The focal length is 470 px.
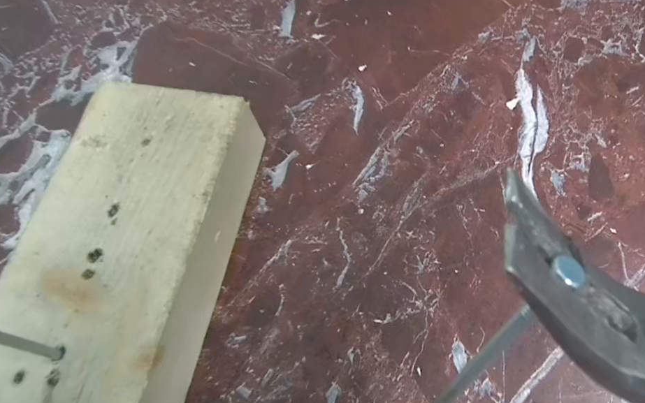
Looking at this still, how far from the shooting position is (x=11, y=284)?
24.4cm

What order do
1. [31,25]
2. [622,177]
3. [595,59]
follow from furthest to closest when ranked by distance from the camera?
[31,25], [595,59], [622,177]

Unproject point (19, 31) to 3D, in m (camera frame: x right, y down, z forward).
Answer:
(-0.197, -0.108, 0.371)

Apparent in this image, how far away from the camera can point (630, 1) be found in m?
0.298

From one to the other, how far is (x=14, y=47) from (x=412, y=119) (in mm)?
271

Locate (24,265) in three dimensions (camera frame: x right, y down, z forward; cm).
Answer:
(-12.8, 2.6, 24.7)

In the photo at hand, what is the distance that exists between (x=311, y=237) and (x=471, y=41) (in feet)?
0.544

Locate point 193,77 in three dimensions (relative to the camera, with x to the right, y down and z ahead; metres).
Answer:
(-0.078, -0.076, 0.331)

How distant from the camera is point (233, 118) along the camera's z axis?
26.2 cm

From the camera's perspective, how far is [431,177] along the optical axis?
27.0cm

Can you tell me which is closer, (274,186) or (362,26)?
(274,186)

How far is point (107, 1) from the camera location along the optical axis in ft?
1.220

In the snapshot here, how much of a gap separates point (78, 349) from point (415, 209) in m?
0.165

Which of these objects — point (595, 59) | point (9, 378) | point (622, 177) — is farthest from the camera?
point (595, 59)

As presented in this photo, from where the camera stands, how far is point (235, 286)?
26.6 centimetres

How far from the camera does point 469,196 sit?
26.1cm

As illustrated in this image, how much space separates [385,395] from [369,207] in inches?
3.72

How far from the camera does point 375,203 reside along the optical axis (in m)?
0.270

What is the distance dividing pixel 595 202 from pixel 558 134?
0.047 m

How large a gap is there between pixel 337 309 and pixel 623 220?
16.6 cm

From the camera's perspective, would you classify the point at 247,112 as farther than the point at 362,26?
No

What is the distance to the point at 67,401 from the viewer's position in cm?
21.7

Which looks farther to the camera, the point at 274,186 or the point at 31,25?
the point at 31,25
